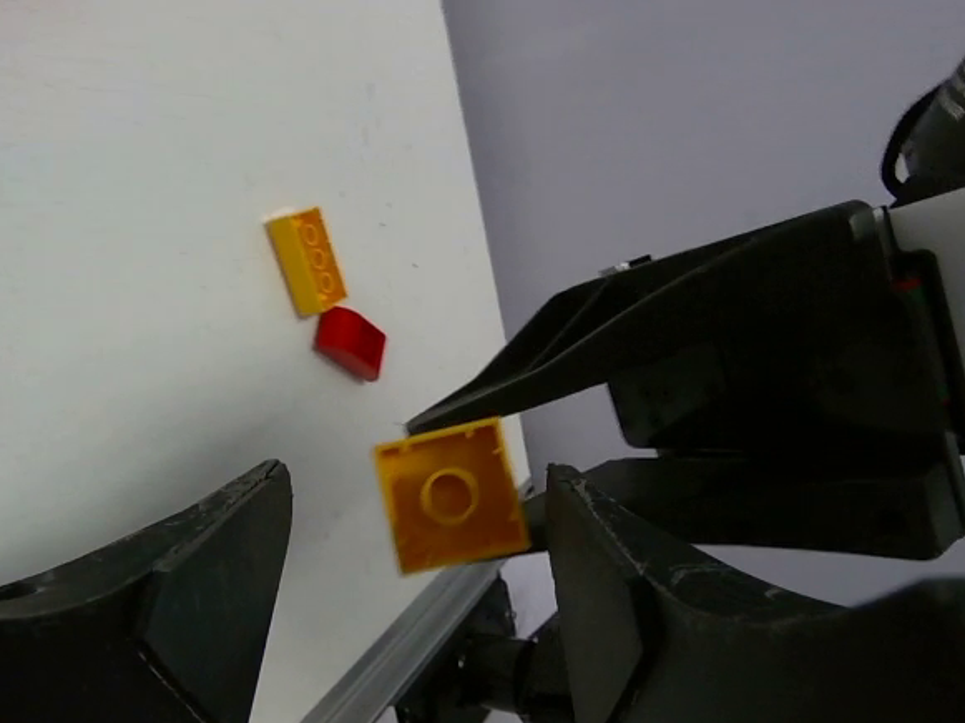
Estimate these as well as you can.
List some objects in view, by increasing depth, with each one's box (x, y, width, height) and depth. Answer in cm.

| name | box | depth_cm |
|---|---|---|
| yellow lego brick | [266, 208, 81, 108] | 41.4 |
| red block | [314, 306, 71, 75] | 44.5 |

